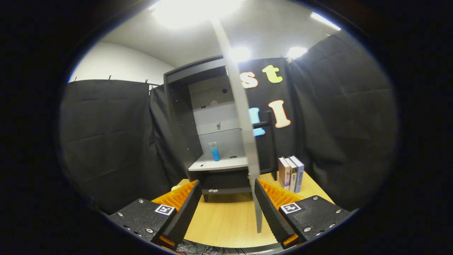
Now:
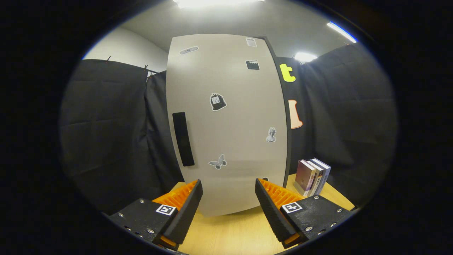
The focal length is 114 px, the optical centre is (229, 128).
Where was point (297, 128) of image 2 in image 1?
[285, 127]
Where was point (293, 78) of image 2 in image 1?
[280, 78]
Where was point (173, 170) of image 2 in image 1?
[179, 169]
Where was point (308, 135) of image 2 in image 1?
[298, 133]
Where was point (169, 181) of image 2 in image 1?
[176, 179]
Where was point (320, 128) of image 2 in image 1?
[310, 125]
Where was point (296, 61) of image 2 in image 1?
[283, 60]
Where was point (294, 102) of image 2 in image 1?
[281, 102]
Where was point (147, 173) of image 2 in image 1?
[157, 174]
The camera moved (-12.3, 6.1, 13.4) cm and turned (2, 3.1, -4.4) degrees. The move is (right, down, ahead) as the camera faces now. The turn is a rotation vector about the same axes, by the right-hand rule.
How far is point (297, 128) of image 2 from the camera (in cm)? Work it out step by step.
Same point in image 1: (285, 127)
Lens distortion: too large to triangulate
Depth by eye ≈ 93.0 cm
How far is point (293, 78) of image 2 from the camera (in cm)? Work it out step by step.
Same point in image 1: (280, 78)
Lens distortion: too large to triangulate
Depth by eye ≈ 90.2 cm
